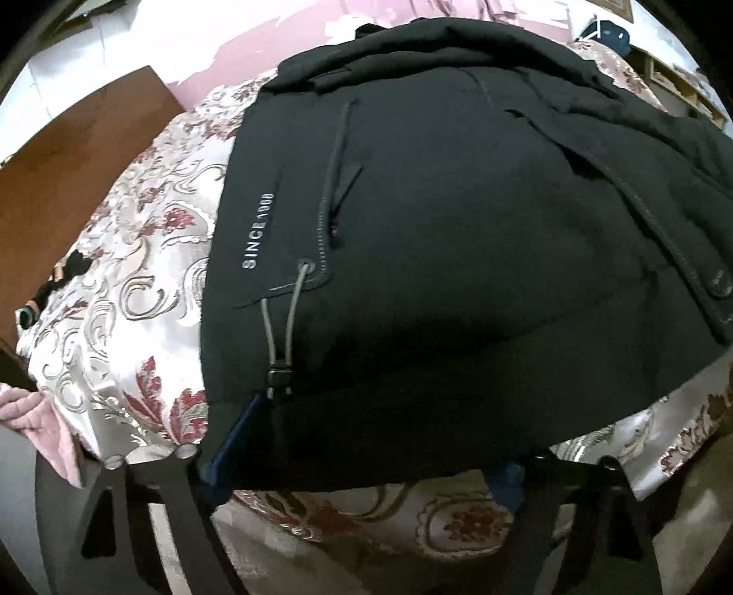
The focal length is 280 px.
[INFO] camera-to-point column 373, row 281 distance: 11 cm.
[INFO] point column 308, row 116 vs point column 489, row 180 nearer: Point column 489, row 180.
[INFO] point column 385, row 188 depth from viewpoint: 12 cm.
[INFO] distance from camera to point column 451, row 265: 10 cm.
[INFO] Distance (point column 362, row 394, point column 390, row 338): 2 cm.
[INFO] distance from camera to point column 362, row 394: 10 cm.
